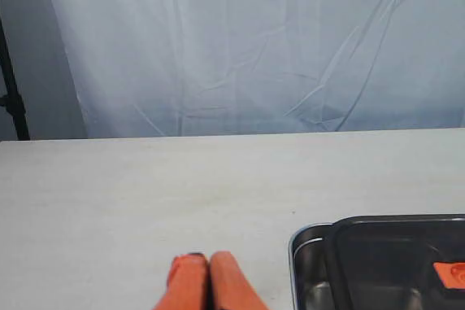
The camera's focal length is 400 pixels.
What advance is still needed to bring the fingertips level with the steel lunch box at (306, 277)? Tell me briefly. 8.2 inches ahead.
How far to the side of the end effector does the steel lunch box at (306, 277) lie? Tell me briefly. For the steel lunch box at (306, 277): 3.6 inches right.
